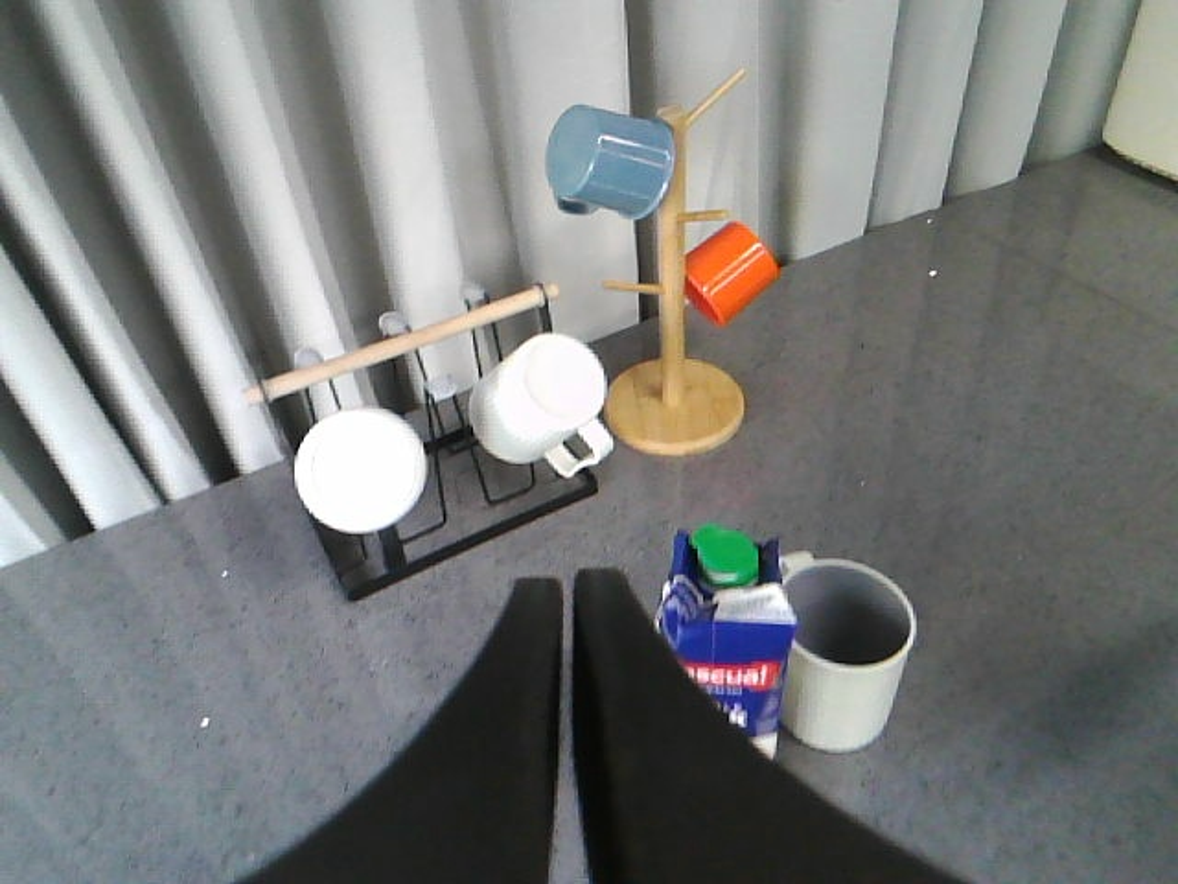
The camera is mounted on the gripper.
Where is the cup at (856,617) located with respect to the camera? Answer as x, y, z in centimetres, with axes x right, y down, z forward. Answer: (17.2, 14.0, 58.6)
